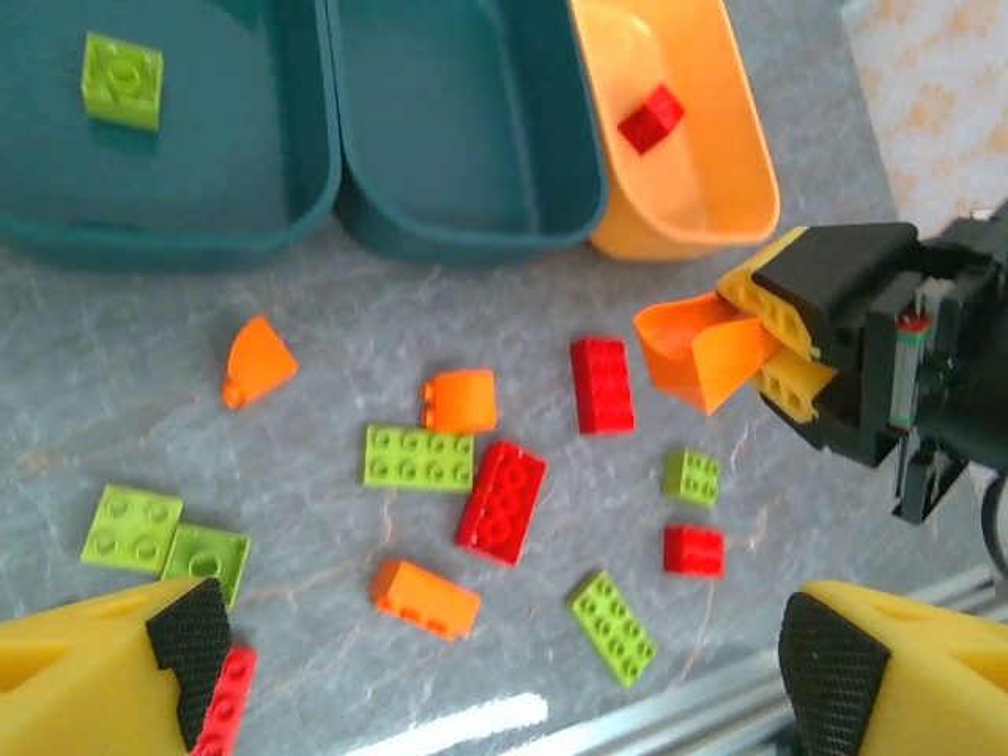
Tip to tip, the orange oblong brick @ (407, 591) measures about 54mm.
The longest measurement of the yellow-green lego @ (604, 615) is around 65mm.
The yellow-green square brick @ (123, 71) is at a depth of 301mm.
